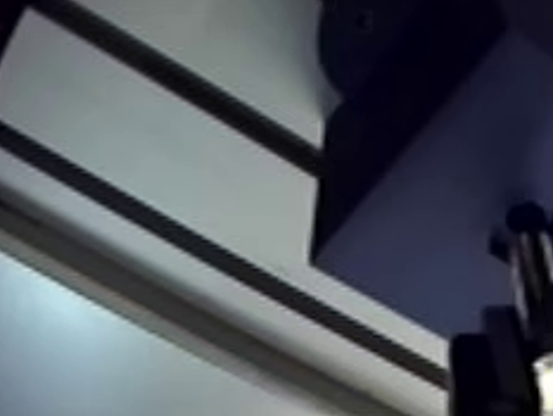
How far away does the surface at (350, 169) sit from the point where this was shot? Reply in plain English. That's 224 mm.
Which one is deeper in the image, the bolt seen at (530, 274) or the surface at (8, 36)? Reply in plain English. The surface at (8, 36), by depth.
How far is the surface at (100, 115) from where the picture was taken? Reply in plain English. Approximately 282 mm.
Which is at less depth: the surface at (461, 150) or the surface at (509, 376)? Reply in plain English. the surface at (509, 376)
